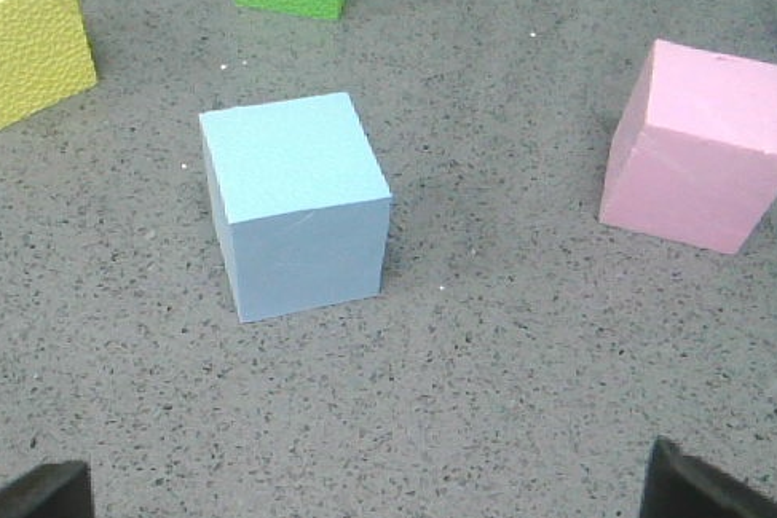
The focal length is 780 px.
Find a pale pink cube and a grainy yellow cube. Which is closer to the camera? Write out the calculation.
Pale pink cube: at (706, 144), depth ≈ 31.5 cm
Grainy yellow cube: at (3, 43), depth ≈ 34.8 cm
Comparison: 31.5 < 34.8
Answer: pale pink cube
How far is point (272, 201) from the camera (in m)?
0.277
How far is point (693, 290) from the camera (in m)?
0.344
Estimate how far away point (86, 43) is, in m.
0.378
